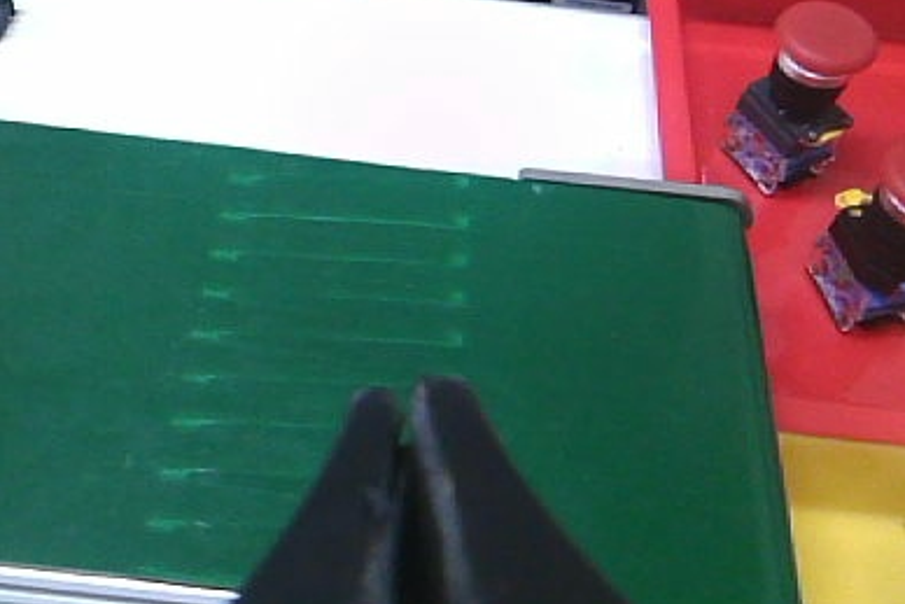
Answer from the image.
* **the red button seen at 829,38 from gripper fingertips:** 35.9 cm.
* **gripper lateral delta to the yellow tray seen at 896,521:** 16.4 cm right.
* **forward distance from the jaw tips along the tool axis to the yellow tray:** 21.7 cm.
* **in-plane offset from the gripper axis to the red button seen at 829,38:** 16.0 cm right, then 3.6 cm down.
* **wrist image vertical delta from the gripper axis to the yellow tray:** 17.6 cm down.
